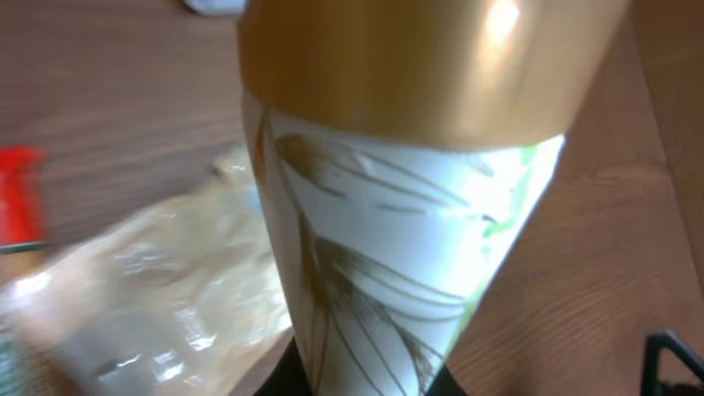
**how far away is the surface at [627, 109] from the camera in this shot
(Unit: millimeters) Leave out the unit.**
654

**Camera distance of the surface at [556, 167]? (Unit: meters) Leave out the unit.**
0.533

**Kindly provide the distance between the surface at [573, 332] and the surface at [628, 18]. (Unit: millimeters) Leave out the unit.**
638

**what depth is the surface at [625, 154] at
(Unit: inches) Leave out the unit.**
24.7

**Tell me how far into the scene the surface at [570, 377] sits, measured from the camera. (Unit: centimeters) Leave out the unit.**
47.8

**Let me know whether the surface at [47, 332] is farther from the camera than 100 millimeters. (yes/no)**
yes

